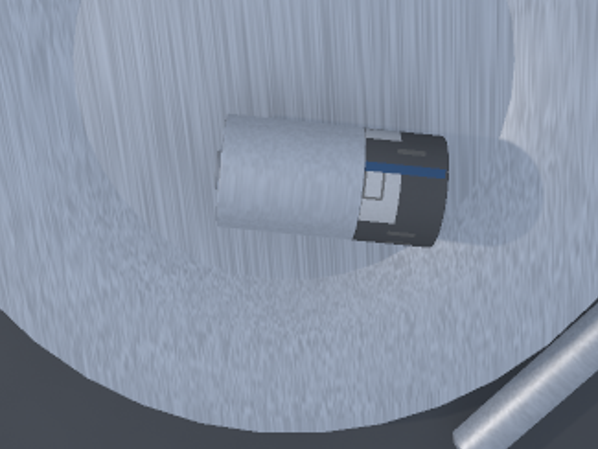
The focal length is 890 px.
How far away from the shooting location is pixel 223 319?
22.8 centimetres

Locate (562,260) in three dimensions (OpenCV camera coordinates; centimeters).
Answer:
(6.4, 0.9, 22.0)

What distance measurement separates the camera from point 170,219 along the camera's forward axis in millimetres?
224

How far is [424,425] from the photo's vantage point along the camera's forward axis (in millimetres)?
250

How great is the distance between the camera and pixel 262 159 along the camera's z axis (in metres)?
0.194

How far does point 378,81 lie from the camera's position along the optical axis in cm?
21.3

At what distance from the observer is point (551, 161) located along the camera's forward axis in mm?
214

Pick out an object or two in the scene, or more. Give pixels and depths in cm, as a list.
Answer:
- plate [299, 4]: 20.6 cm
- battery [332, 181]: 19.4 cm

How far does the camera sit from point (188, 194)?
221 mm

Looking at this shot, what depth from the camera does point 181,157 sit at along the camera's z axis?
218 mm
